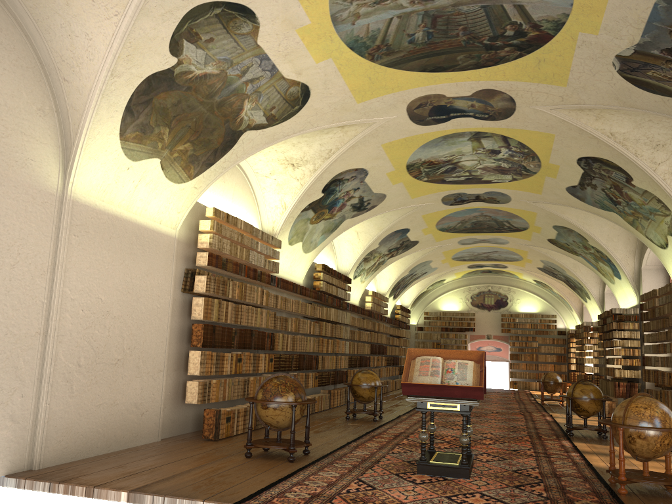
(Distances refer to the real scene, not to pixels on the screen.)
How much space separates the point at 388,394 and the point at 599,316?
9.98 meters

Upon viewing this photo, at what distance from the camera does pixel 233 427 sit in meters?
12.2

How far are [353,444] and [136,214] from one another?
6.16 meters

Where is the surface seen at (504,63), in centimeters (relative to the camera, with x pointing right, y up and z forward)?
(323, 382, 1113)

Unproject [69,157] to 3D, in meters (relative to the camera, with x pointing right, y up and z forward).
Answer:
(-4.11, 1.64, 8.97)

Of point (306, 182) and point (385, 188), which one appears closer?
point (306, 182)

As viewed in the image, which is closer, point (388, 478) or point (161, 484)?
point (161, 484)

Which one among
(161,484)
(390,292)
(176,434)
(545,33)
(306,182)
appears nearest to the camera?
(161,484)

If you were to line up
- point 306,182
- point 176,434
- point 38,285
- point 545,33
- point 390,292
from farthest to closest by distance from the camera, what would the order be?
point 390,292, point 306,182, point 176,434, point 545,33, point 38,285

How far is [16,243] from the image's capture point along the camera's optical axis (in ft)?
26.6

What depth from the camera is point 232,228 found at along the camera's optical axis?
13.5 meters

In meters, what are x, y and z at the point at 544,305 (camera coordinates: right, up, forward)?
(13.65, -2.74, 38.13)

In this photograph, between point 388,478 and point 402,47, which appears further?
point 402,47

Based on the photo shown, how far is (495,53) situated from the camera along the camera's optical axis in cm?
1080

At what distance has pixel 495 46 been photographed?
10.6 meters

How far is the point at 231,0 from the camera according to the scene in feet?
28.1

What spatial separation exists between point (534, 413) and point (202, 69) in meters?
16.0

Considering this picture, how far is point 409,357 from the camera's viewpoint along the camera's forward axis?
31.3 ft

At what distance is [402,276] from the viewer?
31.3 m

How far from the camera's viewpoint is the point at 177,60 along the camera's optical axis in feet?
30.0

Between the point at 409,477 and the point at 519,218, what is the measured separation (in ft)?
52.5

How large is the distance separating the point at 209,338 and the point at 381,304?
58.9ft

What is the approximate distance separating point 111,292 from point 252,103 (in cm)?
437
